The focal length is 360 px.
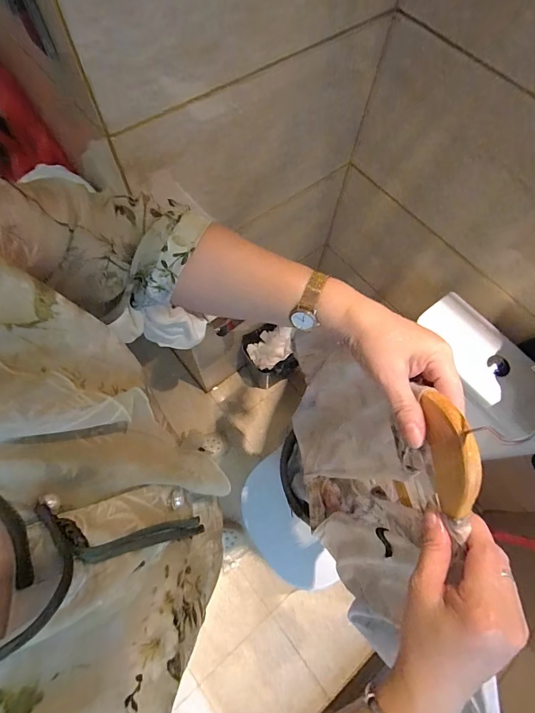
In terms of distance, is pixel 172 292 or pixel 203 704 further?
pixel 203 704

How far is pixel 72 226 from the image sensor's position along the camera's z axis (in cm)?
26.6

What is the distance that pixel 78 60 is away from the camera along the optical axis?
1.289ft

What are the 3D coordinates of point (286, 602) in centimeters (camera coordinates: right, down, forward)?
(6.3, 83.0, 120.7)

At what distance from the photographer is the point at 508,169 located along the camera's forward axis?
0.648 m

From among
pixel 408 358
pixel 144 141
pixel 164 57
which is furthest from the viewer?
pixel 144 141

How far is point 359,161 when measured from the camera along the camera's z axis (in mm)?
847

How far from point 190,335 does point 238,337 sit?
0.497m

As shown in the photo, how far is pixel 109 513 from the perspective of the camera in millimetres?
205

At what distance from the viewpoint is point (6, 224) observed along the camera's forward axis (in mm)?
229

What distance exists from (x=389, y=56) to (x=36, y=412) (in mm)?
855

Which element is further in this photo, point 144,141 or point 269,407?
point 269,407

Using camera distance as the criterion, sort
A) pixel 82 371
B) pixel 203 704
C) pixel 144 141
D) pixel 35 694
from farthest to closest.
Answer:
pixel 203 704 > pixel 144 141 > pixel 82 371 > pixel 35 694

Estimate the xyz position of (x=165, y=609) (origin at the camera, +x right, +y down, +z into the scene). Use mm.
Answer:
(-62, 152, 215)

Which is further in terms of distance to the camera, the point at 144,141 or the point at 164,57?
the point at 144,141

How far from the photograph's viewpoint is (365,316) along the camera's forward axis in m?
0.301

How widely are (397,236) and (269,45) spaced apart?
521 mm

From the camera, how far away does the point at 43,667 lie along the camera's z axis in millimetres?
165

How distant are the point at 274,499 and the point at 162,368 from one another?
2.719 feet

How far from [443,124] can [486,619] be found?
794 millimetres

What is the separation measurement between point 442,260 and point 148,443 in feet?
2.690

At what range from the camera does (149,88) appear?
1.468 feet

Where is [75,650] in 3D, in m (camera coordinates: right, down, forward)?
(-0.095, 0.145, 0.177)
